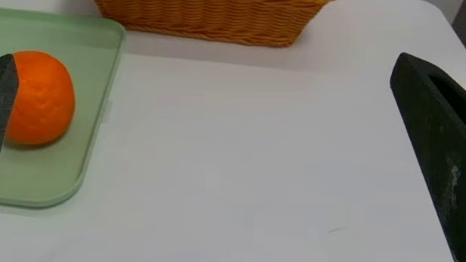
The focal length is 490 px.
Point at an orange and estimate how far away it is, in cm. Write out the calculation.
Pixel: (44, 109)
Opposite edges: (38, 144), (46, 54)
Span in pixels = √((46 - 38)² + (144 - 54)²) = 90 px
True span ≈ 7.3 cm
Distance = focal length · true span / span in pixels = 490 · 7.3 / 90 = 39.7 cm
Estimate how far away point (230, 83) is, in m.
0.503
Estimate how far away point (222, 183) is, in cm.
39.9
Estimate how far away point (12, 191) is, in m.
0.381
